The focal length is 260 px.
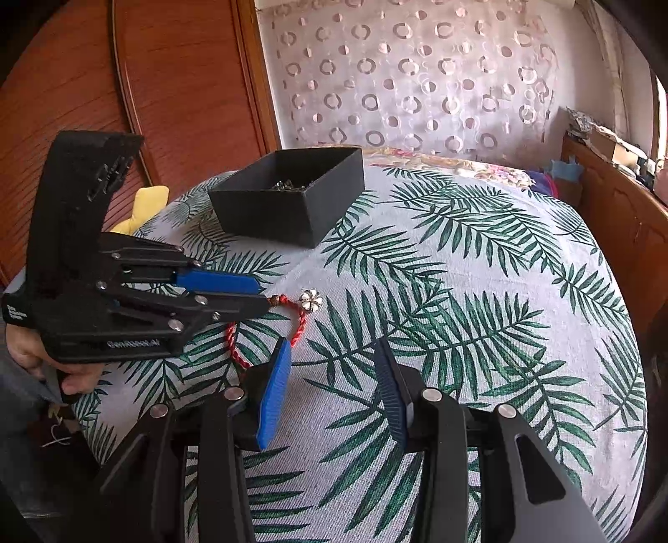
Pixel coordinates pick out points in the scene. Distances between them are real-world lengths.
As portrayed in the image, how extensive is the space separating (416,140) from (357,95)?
1.974ft

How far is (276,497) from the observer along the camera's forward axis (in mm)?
90

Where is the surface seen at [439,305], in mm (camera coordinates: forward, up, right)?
(162, -16, 71)

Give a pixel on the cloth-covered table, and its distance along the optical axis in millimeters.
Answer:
(480, 293), 164 millimeters

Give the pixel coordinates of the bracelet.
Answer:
(299,324)

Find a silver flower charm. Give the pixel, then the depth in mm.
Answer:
(312, 300), 174 mm

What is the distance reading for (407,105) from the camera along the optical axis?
158.4 cm

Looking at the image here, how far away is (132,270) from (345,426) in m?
0.161

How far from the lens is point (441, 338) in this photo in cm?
14.4

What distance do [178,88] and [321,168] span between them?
38.67 inches

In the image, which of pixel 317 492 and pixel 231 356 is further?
pixel 231 356

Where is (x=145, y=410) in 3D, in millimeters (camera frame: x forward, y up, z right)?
(126, -89, -130)

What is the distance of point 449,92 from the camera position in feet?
4.523

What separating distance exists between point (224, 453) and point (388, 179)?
0.346 metres

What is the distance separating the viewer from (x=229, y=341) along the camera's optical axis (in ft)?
0.535

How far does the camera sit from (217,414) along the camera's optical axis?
6.2 cm

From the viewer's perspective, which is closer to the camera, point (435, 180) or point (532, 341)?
point (532, 341)

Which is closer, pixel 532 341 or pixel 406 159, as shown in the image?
pixel 532 341

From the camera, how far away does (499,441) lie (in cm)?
5.3

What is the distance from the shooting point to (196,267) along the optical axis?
6.41 inches
